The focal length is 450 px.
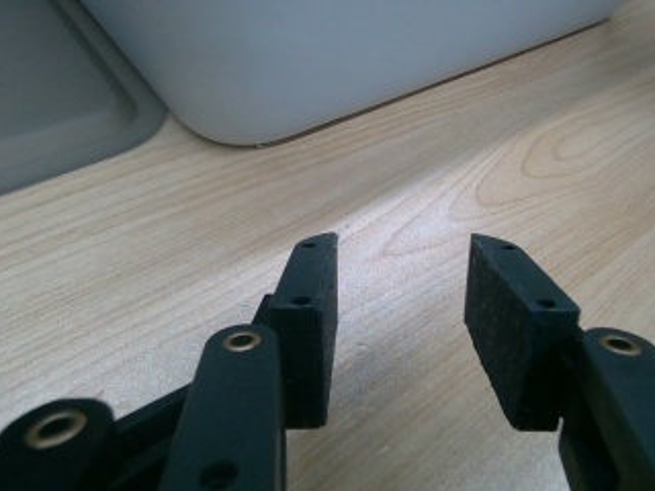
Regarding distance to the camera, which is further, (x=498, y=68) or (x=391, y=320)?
(x=498, y=68)

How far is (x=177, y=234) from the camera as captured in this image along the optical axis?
14.3cm

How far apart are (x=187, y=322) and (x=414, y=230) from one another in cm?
7.8

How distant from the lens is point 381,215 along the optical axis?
0.507 ft

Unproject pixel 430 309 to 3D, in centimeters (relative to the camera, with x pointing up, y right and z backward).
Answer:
(-2.0, 3.1, -13.3)

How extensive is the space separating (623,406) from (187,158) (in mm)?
151

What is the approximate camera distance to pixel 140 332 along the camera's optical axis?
122 millimetres

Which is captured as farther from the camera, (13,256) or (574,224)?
(574,224)

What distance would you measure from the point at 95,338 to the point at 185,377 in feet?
0.09

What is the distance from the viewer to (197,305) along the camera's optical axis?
12.8cm

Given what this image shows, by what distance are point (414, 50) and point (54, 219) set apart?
0.14 metres

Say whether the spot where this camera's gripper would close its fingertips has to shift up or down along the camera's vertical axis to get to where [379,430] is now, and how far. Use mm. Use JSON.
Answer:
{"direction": "down", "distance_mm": 39}

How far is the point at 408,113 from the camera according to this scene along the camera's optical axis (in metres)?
0.19

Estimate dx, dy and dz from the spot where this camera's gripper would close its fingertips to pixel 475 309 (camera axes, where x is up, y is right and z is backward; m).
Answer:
(-0.006, 0.014, 0.019)

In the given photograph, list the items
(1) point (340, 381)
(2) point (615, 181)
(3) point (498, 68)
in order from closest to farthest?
(1) point (340, 381), (2) point (615, 181), (3) point (498, 68)

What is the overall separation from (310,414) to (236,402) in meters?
0.02

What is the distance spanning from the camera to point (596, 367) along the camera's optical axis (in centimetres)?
5.9

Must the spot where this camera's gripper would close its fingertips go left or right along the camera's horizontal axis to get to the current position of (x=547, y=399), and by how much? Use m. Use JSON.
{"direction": "right", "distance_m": 0.019}

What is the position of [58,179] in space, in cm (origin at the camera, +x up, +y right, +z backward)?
(2.2, -8.9, -15.3)

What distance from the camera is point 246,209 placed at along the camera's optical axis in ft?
0.50

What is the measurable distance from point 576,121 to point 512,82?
0.122ft

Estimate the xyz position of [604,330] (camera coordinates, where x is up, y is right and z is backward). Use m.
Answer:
(-0.014, 0.044, -0.067)

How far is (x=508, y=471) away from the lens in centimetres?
10.5

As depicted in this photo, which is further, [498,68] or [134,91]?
[498,68]

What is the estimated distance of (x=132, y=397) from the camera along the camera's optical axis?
0.365 feet

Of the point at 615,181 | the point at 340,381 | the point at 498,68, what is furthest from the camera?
the point at 498,68

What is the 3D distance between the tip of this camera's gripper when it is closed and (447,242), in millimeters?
44
